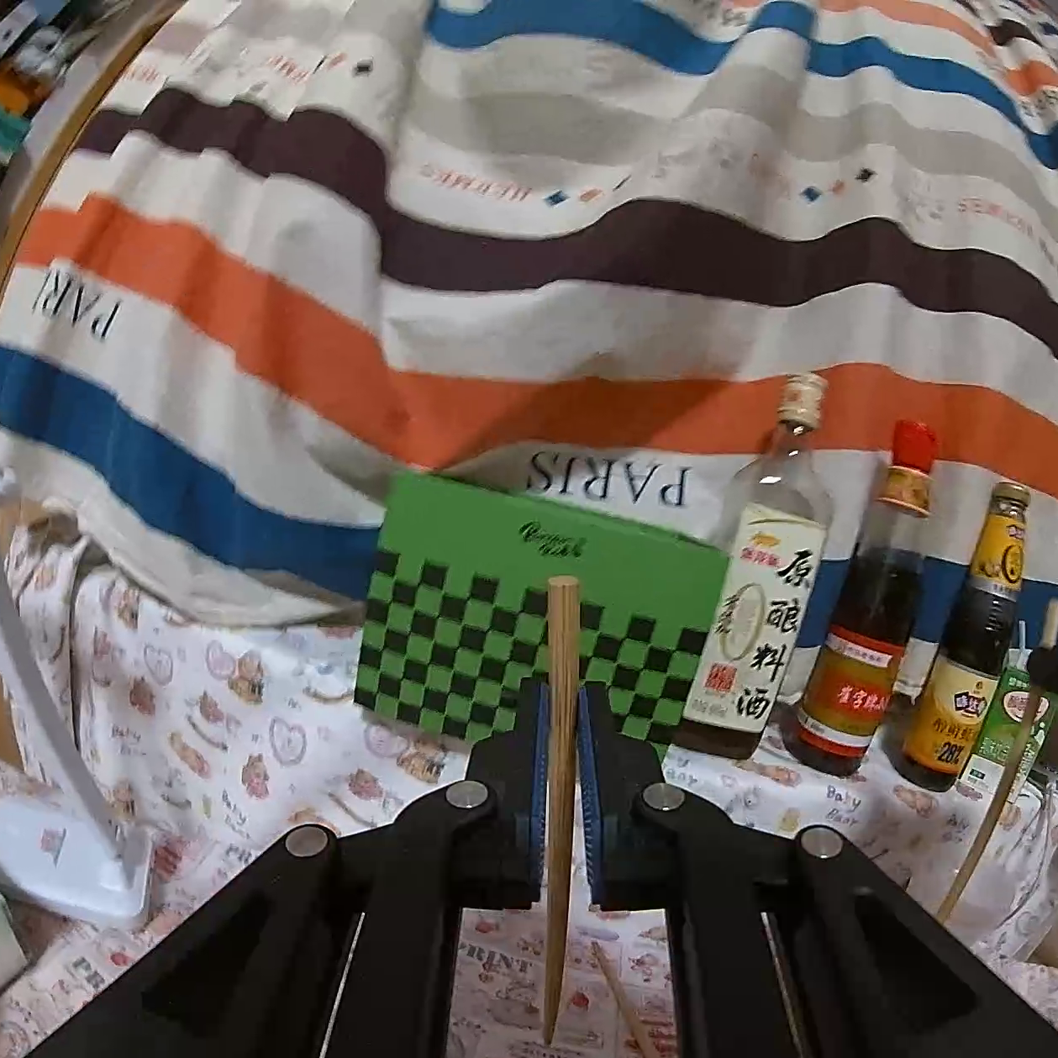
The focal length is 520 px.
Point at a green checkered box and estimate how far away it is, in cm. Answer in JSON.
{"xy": [454, 635], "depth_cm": 25.7}
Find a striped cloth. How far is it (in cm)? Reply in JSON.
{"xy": [547, 248], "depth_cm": 30.7}
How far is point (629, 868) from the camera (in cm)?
6.8
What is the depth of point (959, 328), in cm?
29.3
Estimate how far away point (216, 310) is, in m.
0.275
